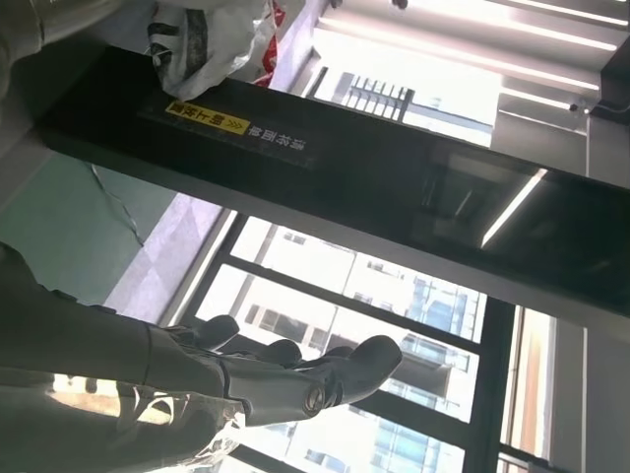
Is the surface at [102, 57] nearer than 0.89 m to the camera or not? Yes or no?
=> Yes
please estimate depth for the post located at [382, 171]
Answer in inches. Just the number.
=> 17
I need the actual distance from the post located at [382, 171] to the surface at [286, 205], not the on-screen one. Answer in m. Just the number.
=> 0.10
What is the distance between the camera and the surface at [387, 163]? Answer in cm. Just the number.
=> 43
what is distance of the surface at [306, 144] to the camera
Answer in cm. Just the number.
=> 44
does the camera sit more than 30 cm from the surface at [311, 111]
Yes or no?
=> Yes
